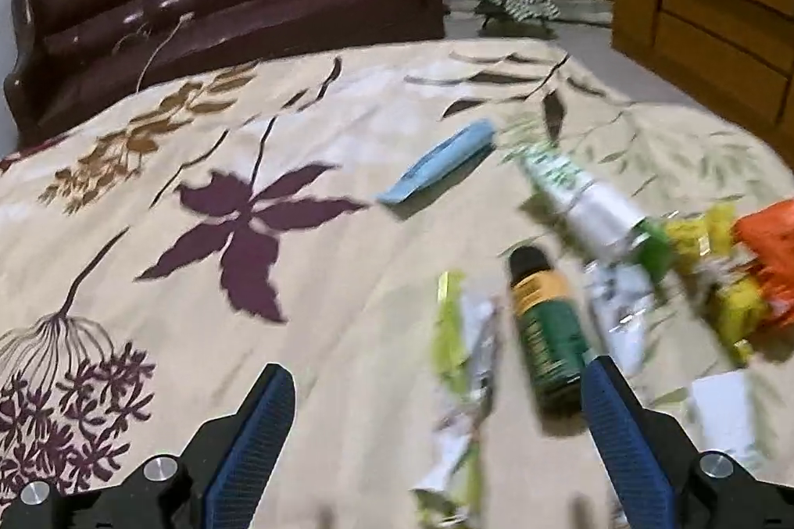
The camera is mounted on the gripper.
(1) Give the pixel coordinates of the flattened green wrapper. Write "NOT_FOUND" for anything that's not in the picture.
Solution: [458, 427]
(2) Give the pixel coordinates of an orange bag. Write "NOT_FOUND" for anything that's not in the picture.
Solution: [778, 263]
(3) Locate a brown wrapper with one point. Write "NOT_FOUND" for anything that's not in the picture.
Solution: NOT_FOUND
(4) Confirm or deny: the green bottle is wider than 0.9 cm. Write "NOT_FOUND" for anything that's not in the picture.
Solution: yes
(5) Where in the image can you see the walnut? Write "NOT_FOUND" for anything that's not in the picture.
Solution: NOT_FOUND
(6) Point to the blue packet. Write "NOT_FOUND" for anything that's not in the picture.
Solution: [438, 171]
